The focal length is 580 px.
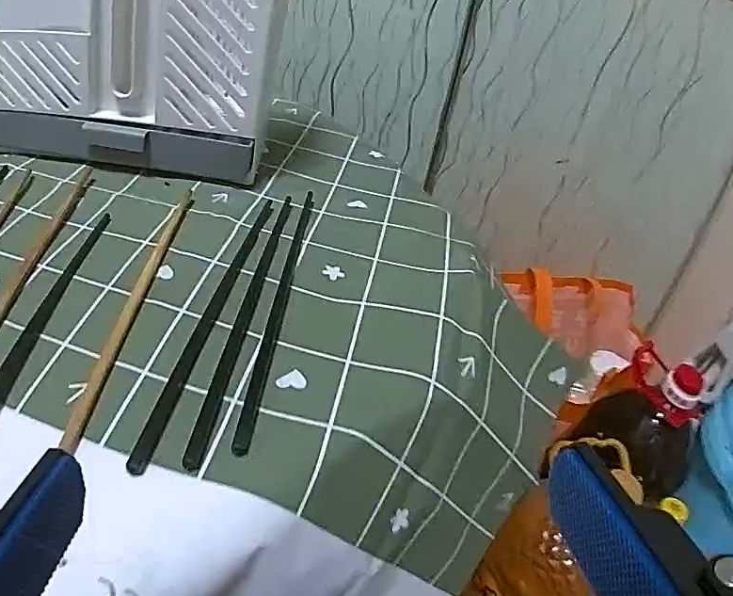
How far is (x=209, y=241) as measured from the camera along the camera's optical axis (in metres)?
0.369

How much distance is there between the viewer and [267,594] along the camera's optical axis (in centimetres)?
23.5

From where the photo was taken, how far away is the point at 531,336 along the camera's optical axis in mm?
398

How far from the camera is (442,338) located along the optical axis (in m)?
0.340

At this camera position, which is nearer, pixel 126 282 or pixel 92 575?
pixel 92 575

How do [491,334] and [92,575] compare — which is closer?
[92,575]

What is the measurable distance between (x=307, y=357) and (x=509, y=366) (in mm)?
148

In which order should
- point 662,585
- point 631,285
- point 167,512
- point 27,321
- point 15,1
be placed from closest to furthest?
point 662,585
point 167,512
point 27,321
point 15,1
point 631,285

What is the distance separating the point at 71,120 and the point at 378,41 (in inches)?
18.53

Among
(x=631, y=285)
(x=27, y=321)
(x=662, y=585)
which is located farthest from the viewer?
(x=631, y=285)

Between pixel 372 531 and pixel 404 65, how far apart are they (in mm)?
640

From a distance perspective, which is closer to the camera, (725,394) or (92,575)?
(92,575)

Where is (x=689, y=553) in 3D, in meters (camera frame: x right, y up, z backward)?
(0.052, -0.040, -0.075)

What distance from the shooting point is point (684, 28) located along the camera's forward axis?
62.7cm

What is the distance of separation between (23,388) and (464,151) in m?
0.673

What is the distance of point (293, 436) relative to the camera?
26.6 cm

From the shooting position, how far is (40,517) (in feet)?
0.272

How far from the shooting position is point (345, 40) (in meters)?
0.739

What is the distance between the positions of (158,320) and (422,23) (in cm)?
58.5

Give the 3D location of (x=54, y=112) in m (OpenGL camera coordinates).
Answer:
(-0.243, 0.147, -0.391)

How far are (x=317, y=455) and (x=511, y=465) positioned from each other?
0.163m

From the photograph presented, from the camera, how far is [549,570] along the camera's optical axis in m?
0.453

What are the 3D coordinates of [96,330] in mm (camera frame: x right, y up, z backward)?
(-144, -17, -287)
